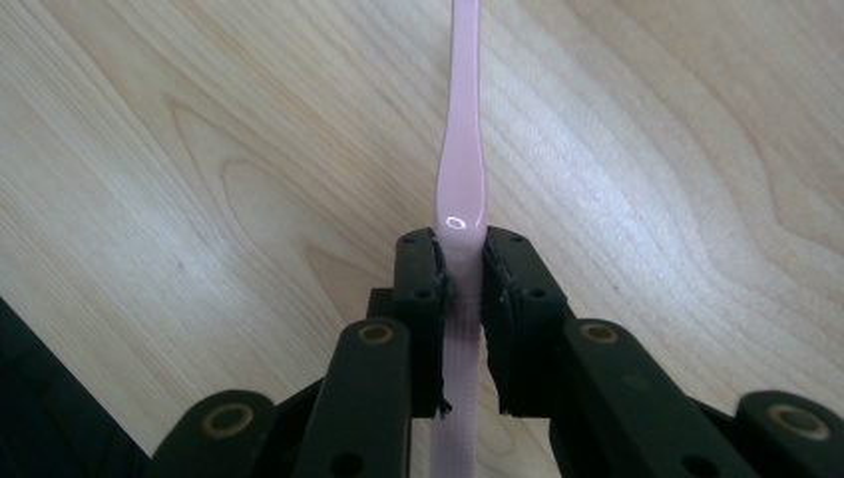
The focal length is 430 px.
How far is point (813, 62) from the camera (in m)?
0.14
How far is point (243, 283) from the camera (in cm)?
15.6
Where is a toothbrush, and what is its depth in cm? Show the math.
Location: (460, 182)
Edge pixels: (436, 238), (484, 239)
Apparent span = sqrt((484 - 436)^2 + (239 - 238)^2) = 48 px
True span: about 1.1 cm
Depth = focal length * true span / apparent span = 430 * 1.1 / 48 = 9.9 cm
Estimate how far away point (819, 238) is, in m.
0.14
